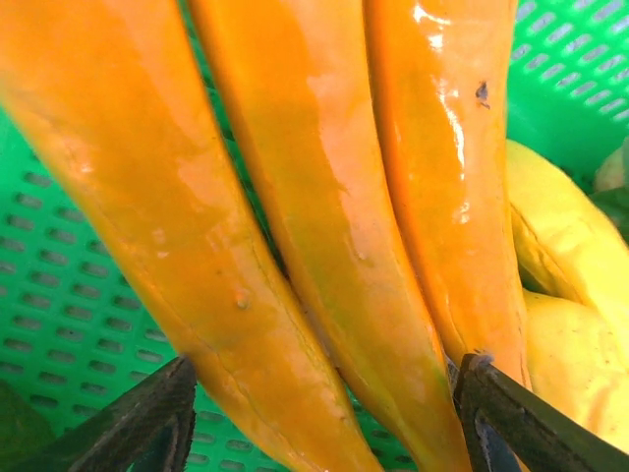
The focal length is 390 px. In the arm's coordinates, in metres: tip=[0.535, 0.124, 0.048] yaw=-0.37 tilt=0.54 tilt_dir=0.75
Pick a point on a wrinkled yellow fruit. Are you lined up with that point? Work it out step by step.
Wrinkled yellow fruit: pixel (580, 374)
Spot straight below the gripper: (326, 377)
Gap right in the image: about 0.073 m
Gap up in the image: about -0.004 m
Image right, in the arm's axes = (cos(yaw), sin(yaw)) = (cos(-0.37), sin(-0.37)) = (0.932, -0.362)
Image up, in the arm's axes = (-sin(yaw), cos(yaw)) = (0.362, 0.932)
Move = gap right * image right + gap up * image up = 0.073 * (0.932, -0.362) + (-0.004) * (0.362, 0.932) = (0.067, -0.030) m
Target = tip + move = (0.535, 0.124) + (0.067, -0.030) = (0.602, 0.094) m
Distance to move = sqrt(0.067^2 + (-0.030)^2) = 0.073 m
Lined up (within 0.02 m)? 0.073 >= 0.02, so no
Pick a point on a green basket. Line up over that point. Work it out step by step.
Green basket: pixel (80, 339)
Spot straight below the gripper: (326, 377)
Gap right in the image: about -0.065 m
Gap up in the image: about 0.006 m
Image right, in the arm's axes = (cos(yaw), sin(yaw)) = (cos(-0.37), sin(-0.37)) = (0.932, -0.362)
Image up, in the arm's axes = (-sin(yaw), cos(yaw)) = (0.362, 0.932)
Move = gap right * image right + gap up * image up = -0.065 * (0.932, -0.362) + 0.006 * (0.362, 0.932) = (-0.058, 0.029) m
Target = tip + move = (0.535, 0.124) + (-0.058, 0.029) = (0.477, 0.153) m
Distance to move = sqrt((-0.058)^2 + 0.029^2) = 0.065 m
Lined up before moving (within 0.02 m)? 0.065 >= 0.02, so no
